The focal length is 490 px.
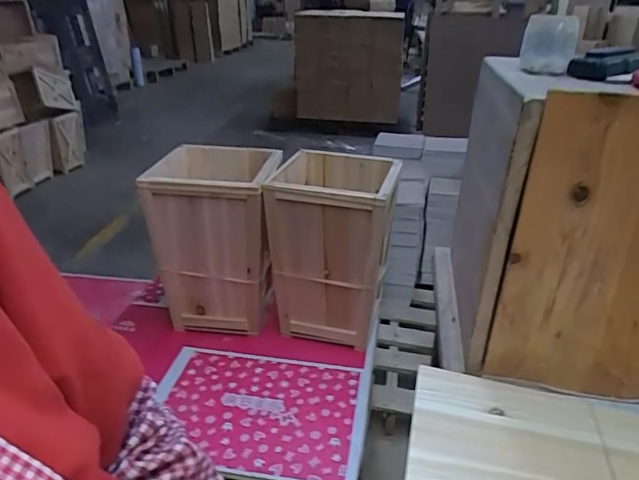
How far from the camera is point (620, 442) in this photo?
52.1 cm

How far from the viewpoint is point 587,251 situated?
525mm

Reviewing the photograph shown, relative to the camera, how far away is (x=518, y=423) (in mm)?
542

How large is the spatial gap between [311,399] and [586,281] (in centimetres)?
59.5

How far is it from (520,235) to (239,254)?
0.633 meters

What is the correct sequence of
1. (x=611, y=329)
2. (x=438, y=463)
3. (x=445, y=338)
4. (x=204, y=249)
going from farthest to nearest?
(x=204, y=249) > (x=445, y=338) > (x=611, y=329) > (x=438, y=463)

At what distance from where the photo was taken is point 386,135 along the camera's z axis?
228.5 centimetres

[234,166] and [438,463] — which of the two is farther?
[234,166]

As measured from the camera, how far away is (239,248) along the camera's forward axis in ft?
3.353

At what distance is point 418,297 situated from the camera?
1.882 m

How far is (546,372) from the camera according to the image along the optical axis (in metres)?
0.610

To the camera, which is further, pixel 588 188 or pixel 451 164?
pixel 451 164

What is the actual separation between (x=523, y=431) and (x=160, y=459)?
0.389 m

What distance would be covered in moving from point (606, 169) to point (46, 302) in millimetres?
497

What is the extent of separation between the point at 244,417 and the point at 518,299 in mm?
579

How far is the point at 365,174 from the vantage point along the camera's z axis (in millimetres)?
1152

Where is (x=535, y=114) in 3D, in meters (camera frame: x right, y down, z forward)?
(0.215, -0.124, 0.477)

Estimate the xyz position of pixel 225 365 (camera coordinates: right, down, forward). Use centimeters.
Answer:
(-20.3, 27.0, 105.4)

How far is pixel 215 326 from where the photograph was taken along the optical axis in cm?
113.0

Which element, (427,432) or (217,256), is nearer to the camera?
(427,432)

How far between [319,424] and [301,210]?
0.407 metres

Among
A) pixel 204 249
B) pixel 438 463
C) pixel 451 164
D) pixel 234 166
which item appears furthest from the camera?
pixel 451 164

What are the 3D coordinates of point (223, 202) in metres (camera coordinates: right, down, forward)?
(-0.191, -0.074, 0.966)
